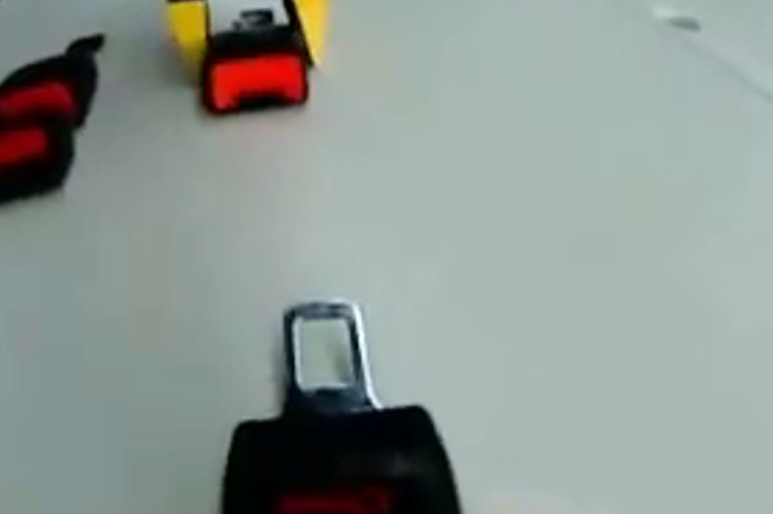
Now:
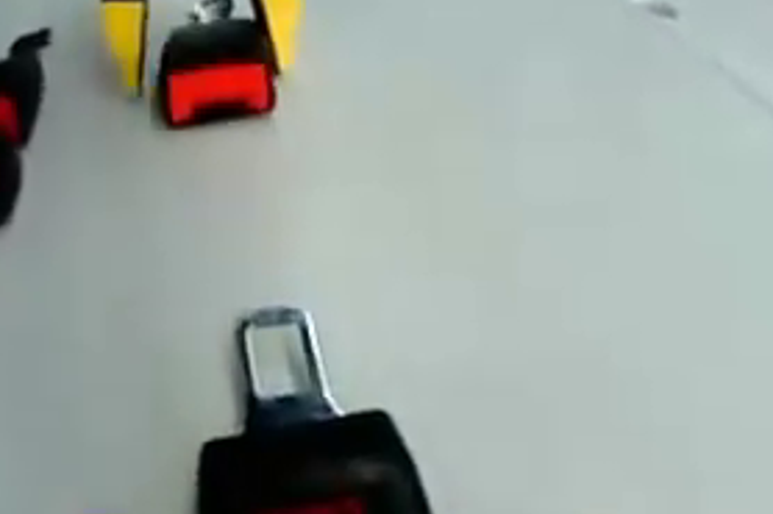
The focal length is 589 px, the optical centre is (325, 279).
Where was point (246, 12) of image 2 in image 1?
[282, 19]
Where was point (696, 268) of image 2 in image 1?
[702, 244]
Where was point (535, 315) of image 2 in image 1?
[542, 277]
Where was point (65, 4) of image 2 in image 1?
[121, 6]
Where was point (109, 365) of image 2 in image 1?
[146, 308]
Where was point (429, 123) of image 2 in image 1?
[452, 117]
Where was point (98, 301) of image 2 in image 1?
[140, 257]
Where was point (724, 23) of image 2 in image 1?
[747, 37]
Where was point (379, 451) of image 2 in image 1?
moved
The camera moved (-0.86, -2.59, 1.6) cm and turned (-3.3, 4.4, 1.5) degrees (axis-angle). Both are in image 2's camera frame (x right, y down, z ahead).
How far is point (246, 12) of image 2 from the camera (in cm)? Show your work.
Same point in image 1: (282, 19)
Lens distortion: too large to triangulate
Estimated depth ≈ 35.8 cm
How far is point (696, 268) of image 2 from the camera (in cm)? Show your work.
Same point in image 1: (702, 244)
Lens distortion: too large to triangulate
Estimated depth ≈ 19.9 cm
